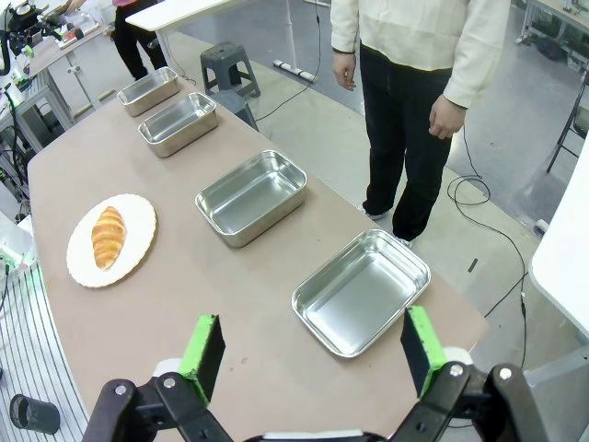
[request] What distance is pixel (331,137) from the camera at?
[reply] about 80.9 in
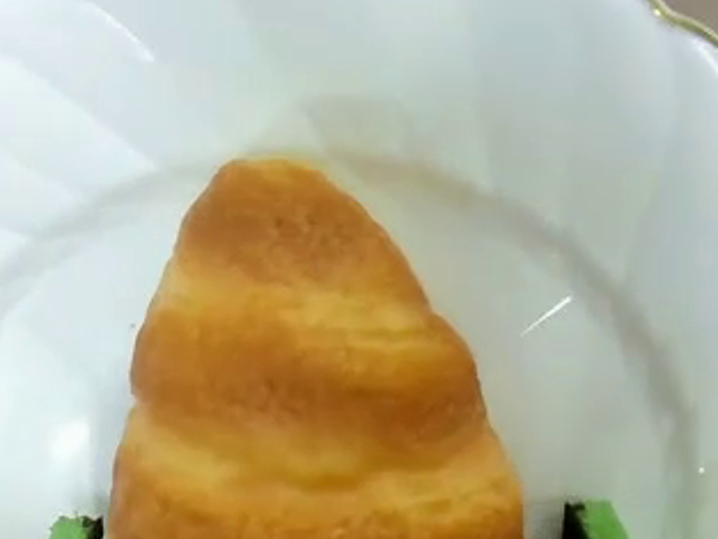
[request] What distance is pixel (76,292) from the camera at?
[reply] about 5.3 in
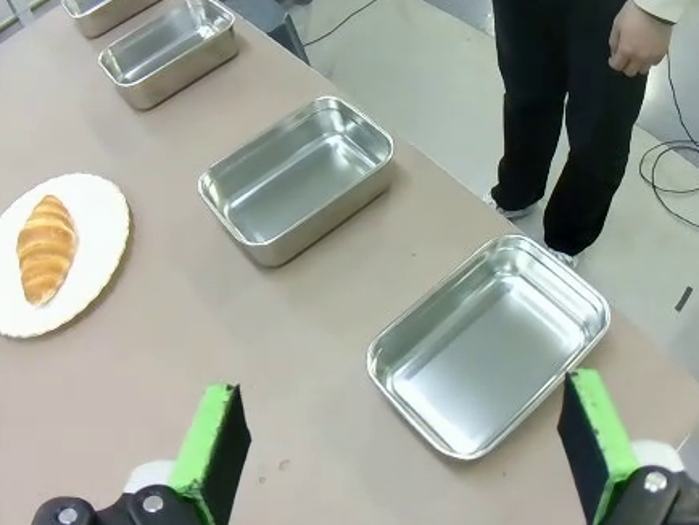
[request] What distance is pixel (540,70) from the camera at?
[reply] about 43.8 in
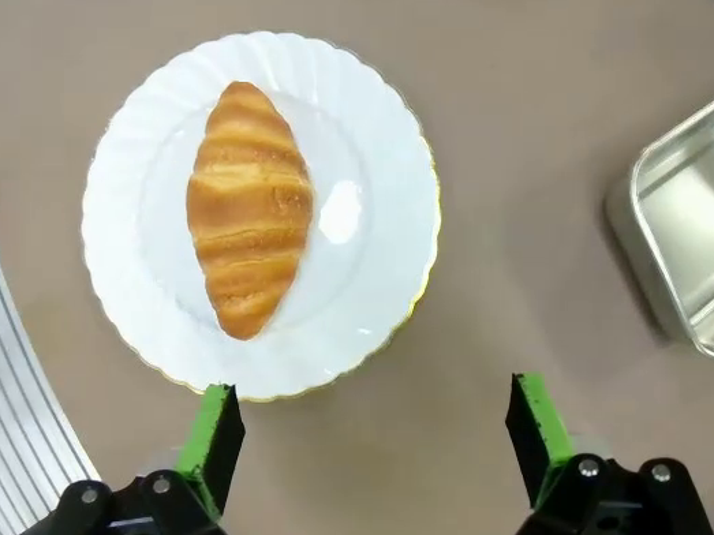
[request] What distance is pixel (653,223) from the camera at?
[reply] about 10.9 in
